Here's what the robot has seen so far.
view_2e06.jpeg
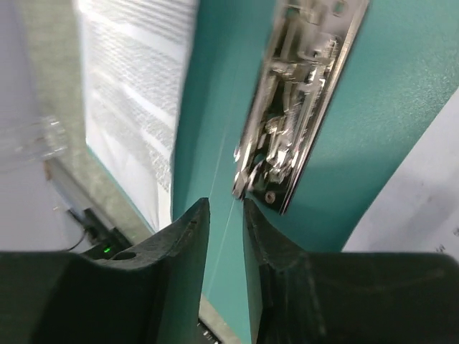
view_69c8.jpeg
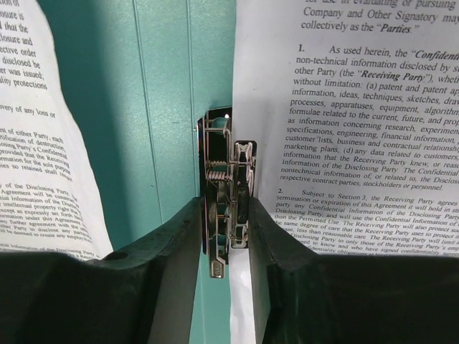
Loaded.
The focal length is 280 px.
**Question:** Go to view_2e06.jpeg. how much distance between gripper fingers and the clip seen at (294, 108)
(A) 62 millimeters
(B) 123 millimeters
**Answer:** (A) 62 millimeters

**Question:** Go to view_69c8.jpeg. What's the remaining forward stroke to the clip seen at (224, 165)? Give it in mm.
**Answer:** 6 millimeters

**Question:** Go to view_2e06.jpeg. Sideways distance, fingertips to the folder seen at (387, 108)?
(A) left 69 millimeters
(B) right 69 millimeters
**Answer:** (B) right 69 millimeters

